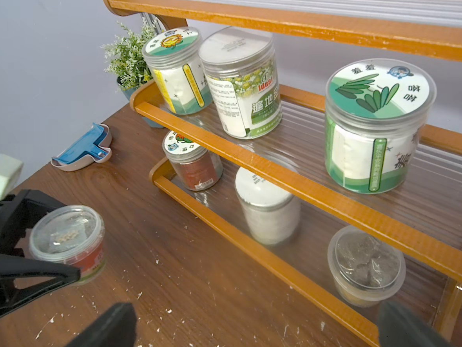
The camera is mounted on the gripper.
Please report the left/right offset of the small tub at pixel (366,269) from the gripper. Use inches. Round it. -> right 5 in
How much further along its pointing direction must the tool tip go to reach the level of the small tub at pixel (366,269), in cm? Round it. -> approximately 15 cm
